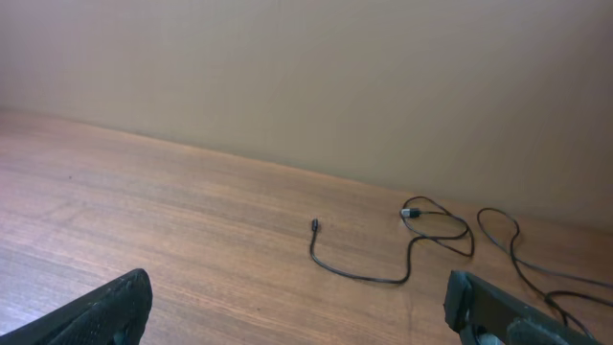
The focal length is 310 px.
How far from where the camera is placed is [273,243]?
419mm

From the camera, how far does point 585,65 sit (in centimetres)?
49.1

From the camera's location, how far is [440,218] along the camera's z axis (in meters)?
0.538

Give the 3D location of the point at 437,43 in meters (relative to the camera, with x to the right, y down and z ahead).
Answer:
(0.228, -0.218, 0.526)

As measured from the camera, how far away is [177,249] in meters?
0.384

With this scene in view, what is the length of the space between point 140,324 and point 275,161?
0.596 metres

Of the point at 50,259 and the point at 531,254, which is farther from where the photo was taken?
the point at 531,254

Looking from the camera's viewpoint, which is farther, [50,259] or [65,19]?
[65,19]

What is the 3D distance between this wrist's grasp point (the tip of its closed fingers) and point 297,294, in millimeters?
268

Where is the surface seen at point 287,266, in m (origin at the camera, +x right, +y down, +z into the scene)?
(-0.019, 0.117, 0.381)

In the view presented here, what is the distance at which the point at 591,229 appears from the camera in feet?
1.856

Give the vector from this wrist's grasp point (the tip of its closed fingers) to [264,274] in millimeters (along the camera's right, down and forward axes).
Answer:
(-45, 86, 270)

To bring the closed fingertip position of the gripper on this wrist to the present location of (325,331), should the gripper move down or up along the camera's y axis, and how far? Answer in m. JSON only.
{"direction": "down", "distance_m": 0.122}

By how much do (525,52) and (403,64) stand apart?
19.1 cm

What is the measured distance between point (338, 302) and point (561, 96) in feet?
1.663

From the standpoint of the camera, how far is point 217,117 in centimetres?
67.1

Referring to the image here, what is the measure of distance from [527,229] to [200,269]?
54.0 centimetres

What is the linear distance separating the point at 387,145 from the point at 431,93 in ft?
0.403

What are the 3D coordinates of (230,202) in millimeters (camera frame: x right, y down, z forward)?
(-118, 50, 501)

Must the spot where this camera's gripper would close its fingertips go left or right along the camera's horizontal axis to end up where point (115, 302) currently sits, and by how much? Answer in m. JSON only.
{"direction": "left", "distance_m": 0.046}

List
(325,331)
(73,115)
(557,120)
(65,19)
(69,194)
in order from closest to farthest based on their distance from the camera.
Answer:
1. (325,331)
2. (69,194)
3. (557,120)
4. (65,19)
5. (73,115)

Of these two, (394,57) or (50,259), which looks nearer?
(50,259)

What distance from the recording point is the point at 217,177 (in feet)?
1.881

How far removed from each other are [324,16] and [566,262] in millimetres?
552

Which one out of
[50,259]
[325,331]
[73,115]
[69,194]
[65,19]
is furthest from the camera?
[73,115]

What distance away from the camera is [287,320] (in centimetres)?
31.0

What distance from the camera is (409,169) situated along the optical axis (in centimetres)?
61.9
